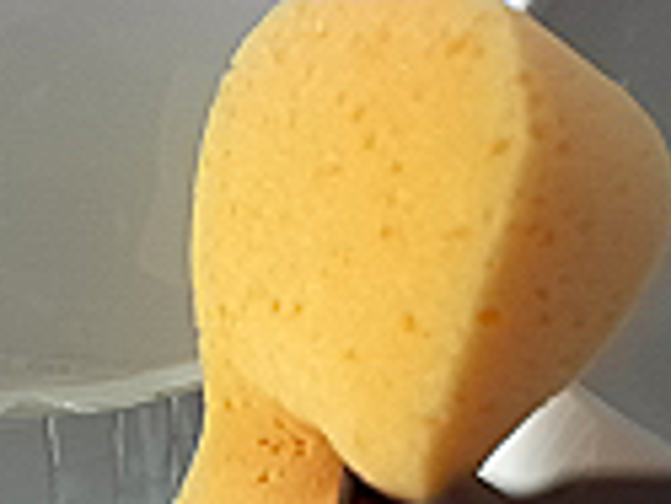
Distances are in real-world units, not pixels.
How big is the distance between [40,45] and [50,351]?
173 mm

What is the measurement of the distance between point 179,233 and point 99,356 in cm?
9.3

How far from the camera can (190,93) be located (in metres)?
0.27

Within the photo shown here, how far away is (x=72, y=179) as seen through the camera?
256 mm

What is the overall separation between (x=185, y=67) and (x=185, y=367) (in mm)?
184

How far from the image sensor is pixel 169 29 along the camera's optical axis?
25.0 cm

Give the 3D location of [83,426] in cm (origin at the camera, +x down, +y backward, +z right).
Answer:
(23.8, -61.8, -34.3)

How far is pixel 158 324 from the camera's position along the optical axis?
29.4cm

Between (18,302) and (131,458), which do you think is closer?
(18,302)

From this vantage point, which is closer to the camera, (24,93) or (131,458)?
(24,93)

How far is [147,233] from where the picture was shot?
0.28 meters

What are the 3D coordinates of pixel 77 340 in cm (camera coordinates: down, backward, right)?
(5.5, -28.0, -15.8)

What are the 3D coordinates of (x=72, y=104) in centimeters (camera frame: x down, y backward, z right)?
(-7.9, -24.5, -14.1)

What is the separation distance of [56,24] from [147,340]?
0.606ft

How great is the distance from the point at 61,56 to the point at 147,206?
89 mm

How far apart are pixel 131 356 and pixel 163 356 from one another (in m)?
0.02

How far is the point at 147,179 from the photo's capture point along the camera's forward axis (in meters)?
0.27

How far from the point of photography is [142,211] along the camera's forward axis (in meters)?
0.27

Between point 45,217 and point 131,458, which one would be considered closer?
point 45,217

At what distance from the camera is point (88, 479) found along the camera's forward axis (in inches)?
25.72

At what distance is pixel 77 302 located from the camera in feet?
0.90
